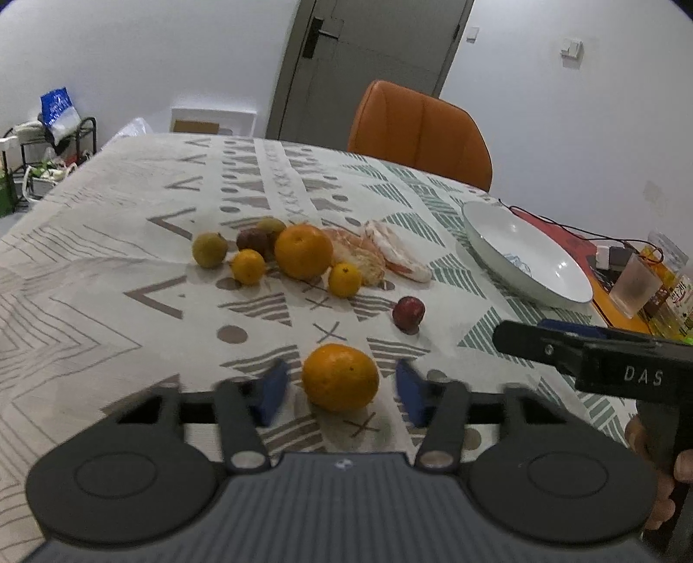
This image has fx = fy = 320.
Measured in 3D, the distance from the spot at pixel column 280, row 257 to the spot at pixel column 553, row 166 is 45.0 inches.
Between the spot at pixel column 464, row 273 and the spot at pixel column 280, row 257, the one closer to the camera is the spot at pixel column 280, row 257.
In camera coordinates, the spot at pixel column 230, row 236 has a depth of 10.0 inches.
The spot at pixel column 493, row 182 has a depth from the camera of 48.5 inches.
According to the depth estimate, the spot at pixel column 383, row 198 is 15.6 inches from the camera.
